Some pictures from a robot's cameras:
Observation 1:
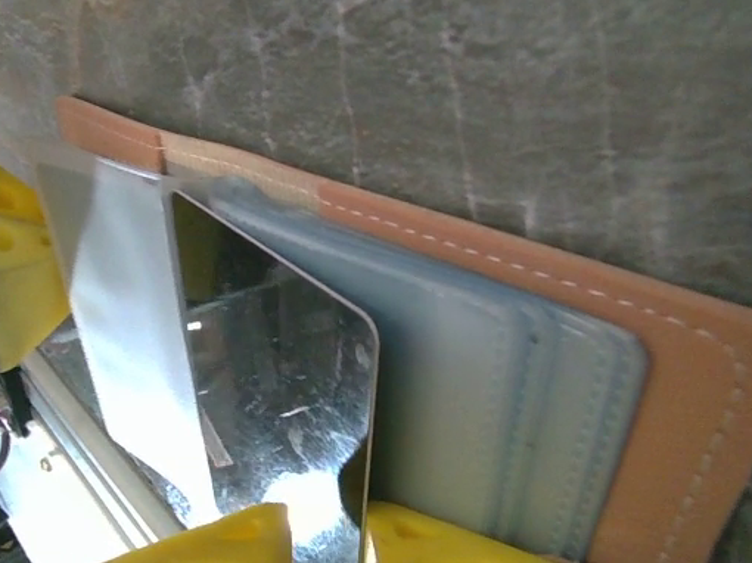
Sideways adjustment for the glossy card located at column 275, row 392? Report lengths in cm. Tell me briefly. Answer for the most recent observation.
Approximately 0.9cm left.
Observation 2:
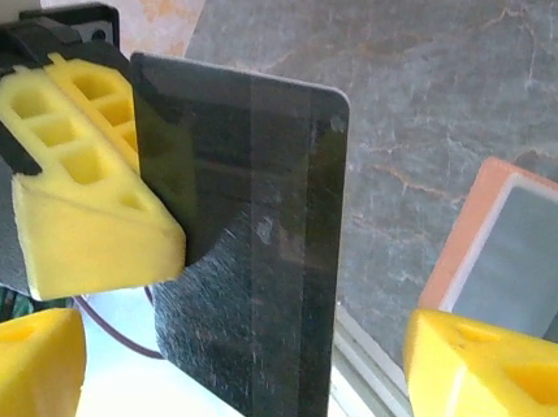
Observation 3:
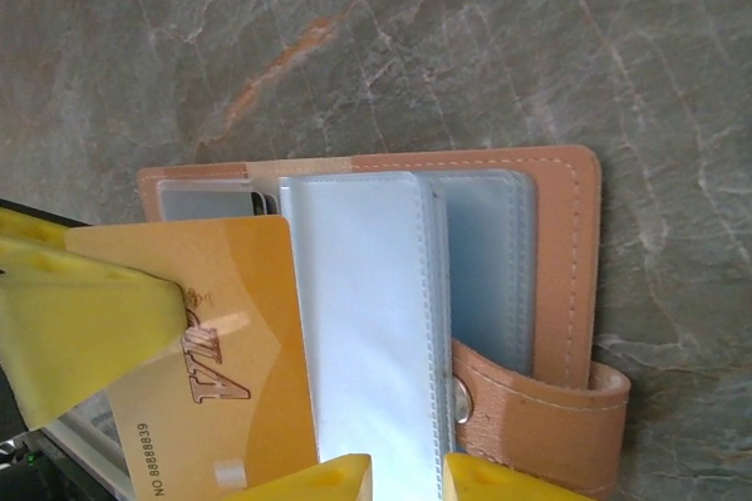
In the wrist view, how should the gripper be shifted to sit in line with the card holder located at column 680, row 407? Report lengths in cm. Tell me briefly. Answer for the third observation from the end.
Go 3.6cm right and 3.8cm up.
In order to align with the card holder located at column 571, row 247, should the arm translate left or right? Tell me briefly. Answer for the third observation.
Right, I think.
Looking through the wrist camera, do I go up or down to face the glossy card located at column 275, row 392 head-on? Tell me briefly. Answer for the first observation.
Up, in the image.
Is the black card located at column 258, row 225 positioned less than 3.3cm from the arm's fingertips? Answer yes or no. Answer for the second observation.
Yes.
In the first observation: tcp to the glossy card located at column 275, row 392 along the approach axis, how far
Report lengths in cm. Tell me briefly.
Estimated 1.7cm.
